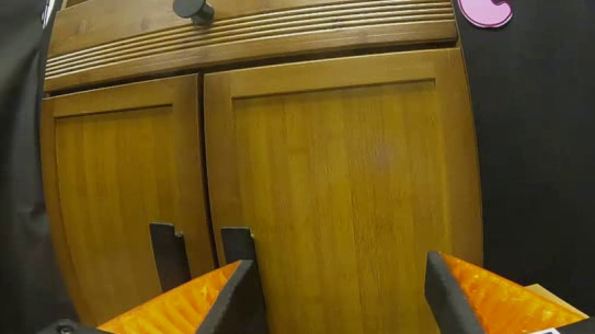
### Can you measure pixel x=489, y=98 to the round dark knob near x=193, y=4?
79.8 centimetres.

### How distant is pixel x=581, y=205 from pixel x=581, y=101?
33.5 centimetres.

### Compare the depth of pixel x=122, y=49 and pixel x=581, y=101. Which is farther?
Pixel x=581, y=101.

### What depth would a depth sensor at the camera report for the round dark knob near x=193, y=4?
33.7 centimetres.

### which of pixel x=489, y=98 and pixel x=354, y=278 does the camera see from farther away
Pixel x=489, y=98.

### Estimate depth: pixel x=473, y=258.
31.5 centimetres.

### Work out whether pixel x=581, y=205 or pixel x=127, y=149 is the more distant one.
Pixel x=581, y=205.

